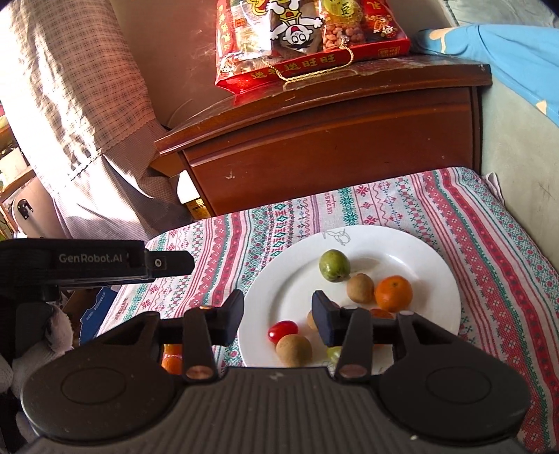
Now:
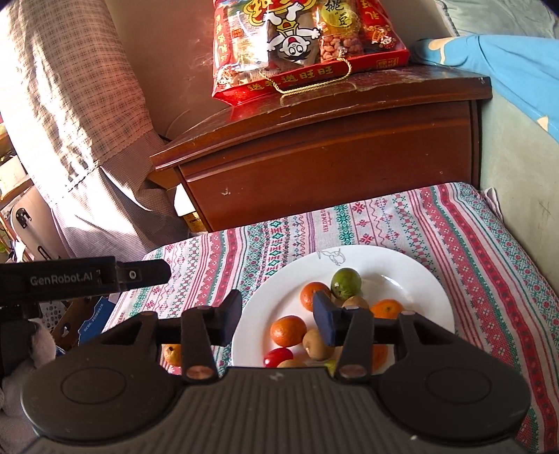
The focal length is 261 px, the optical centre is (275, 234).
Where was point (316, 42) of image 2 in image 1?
[319, 30]
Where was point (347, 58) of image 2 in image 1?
[349, 46]
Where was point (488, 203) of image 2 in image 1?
[489, 187]
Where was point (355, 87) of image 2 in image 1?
[358, 72]
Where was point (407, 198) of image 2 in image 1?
[410, 181]
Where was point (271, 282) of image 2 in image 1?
[277, 263]
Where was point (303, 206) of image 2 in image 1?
[307, 189]
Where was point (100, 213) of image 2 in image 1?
[103, 202]
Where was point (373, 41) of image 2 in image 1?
[374, 30]
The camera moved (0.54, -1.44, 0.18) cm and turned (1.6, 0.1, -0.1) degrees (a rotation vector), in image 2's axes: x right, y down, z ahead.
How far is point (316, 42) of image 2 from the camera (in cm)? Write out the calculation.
Same point in image 1: (319, 30)
Lens distortion: too large to triangulate
Depth by eye ≈ 37.1 cm
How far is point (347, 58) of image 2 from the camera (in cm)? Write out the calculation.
Same point in image 1: (349, 46)
Lens distortion: too large to triangulate
Depth by eye ≈ 37.7 cm
